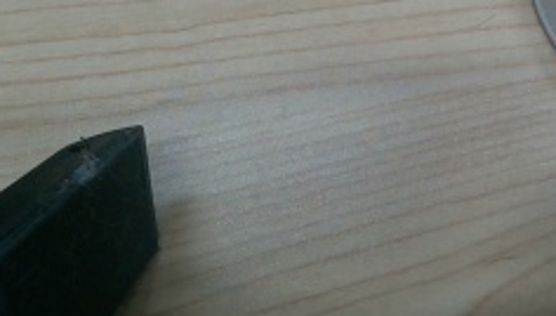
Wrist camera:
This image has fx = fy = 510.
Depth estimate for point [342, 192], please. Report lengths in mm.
102 mm

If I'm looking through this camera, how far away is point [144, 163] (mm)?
85 mm

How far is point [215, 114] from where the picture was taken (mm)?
113 mm

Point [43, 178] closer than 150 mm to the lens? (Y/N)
Y

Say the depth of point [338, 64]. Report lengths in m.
0.113 m

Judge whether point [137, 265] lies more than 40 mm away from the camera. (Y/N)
Y

